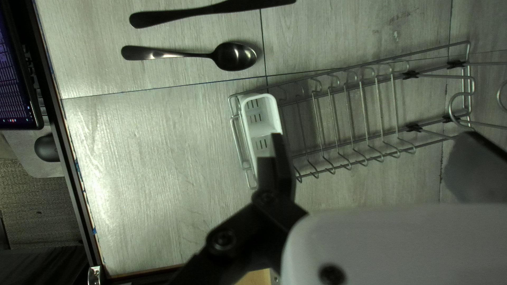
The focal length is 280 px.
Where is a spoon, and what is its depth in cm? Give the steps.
Position in the image: (233, 55)
Endpoints: (123, 56), (256, 56)
Span in the image = 256 - 123 = 133 px
Real span ≈ 19.4 cm
Distance from the camera = focal length × real span / span in the image = 280 × 19.4 / 133 = 40.8 cm
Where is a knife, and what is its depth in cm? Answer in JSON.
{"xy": [143, 19], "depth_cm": 40.4}
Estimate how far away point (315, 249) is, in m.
0.07
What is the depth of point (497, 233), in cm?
7.4
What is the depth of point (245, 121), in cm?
35.6
